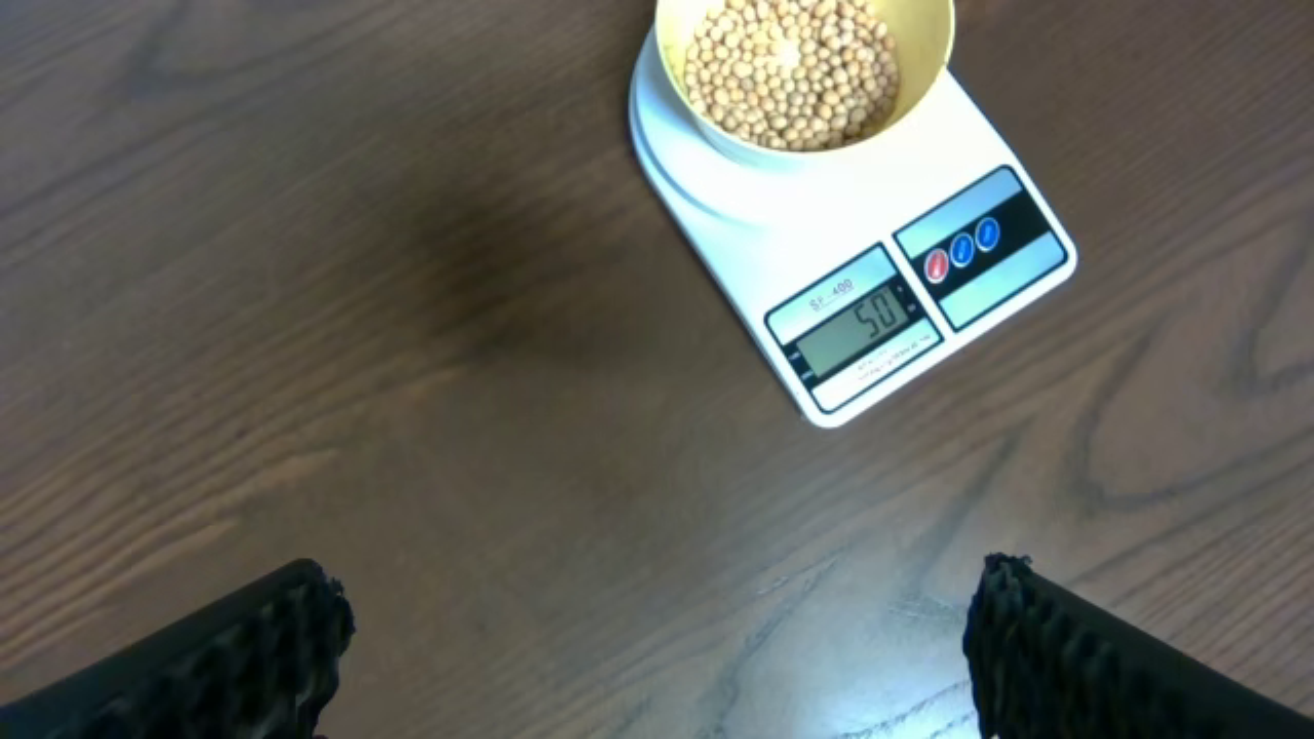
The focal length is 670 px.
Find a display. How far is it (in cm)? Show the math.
Position in the image: (873, 317)
Opposite edges: (807, 360), (897, 303)
Apparent span = sqrt((897 - 807)^2 + (360 - 303)^2) = 107 px
True span ≈ 5.1 cm
Distance = focal length * true span / apparent span = 670 * 5.1 / 107 = 31.9 cm
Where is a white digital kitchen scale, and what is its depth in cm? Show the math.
Position in the image: (877, 255)
Opposite edges: (703, 259), (961, 90)
Apparent span = sqrt((961 - 703)^2 + (259 - 90)^2) = 308 px
True span ≈ 15.1 cm
Distance = focal length * true span / apparent span = 670 * 15.1 / 308 = 32.8 cm
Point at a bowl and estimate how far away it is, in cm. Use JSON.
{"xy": [933, 33], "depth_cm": 27.5}
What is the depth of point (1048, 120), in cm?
34.2
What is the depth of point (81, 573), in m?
0.33
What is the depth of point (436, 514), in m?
0.32
